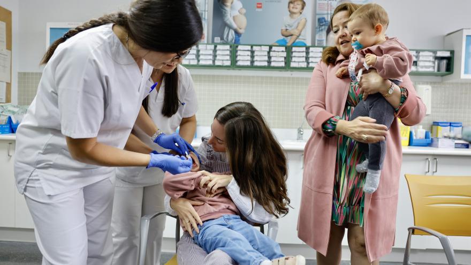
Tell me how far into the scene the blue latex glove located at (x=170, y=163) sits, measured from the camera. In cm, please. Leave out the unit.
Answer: 248
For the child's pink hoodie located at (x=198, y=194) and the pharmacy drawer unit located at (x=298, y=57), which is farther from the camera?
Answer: pharmacy drawer unit
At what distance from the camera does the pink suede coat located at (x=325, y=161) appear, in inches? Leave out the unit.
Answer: 104
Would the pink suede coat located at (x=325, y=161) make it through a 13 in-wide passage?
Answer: no
